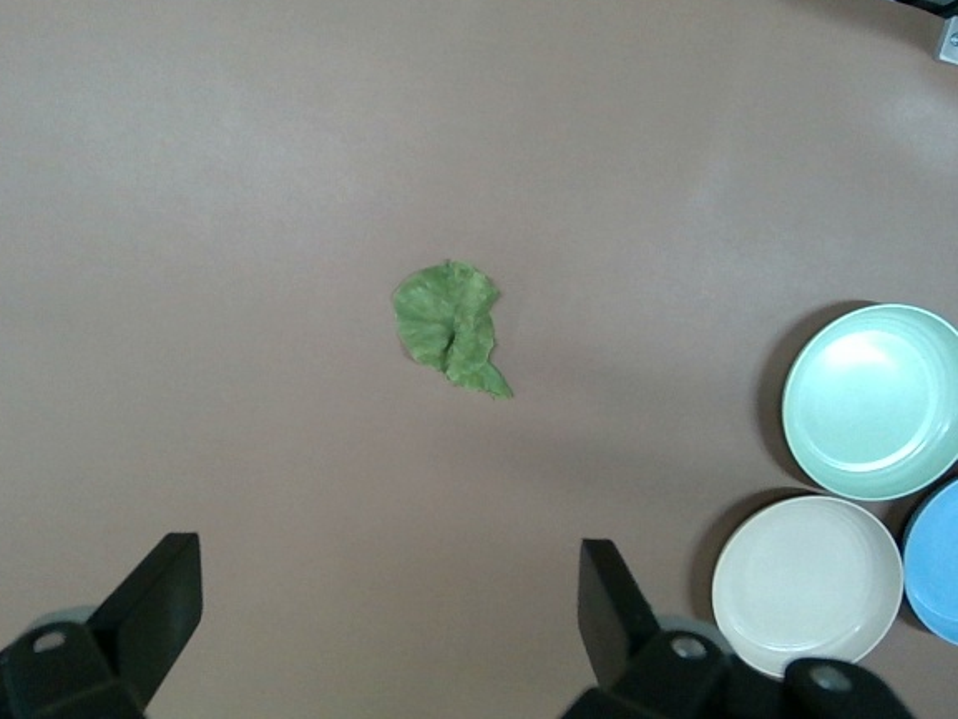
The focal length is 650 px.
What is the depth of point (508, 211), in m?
0.624
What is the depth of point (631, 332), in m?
0.642
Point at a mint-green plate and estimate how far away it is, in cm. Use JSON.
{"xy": [870, 387], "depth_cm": 64.7}
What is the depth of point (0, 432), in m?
0.630
